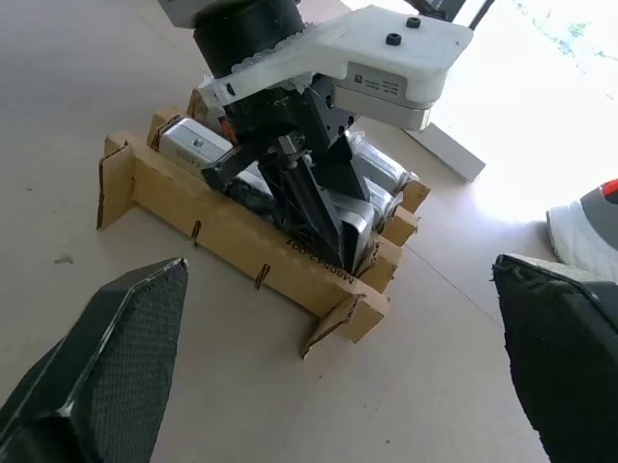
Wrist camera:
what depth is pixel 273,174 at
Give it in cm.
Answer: Its depth is about 22.0cm.
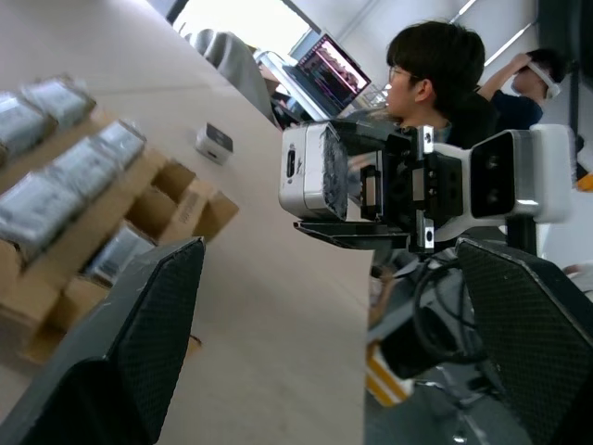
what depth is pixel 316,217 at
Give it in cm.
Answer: Its depth is about 19.5cm.
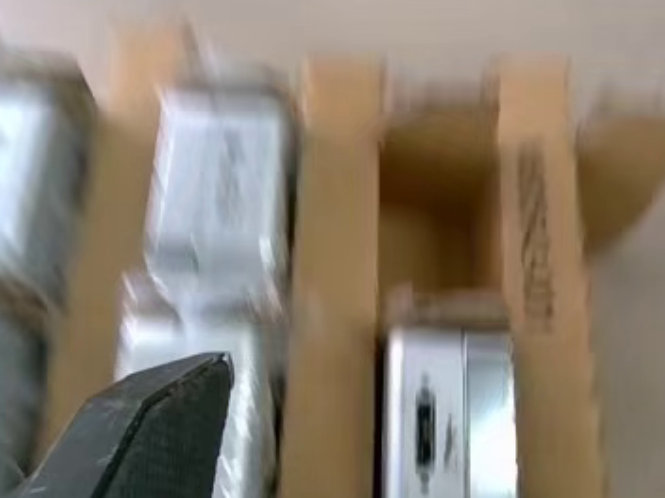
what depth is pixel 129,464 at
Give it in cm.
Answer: Its depth is about 6.9cm.
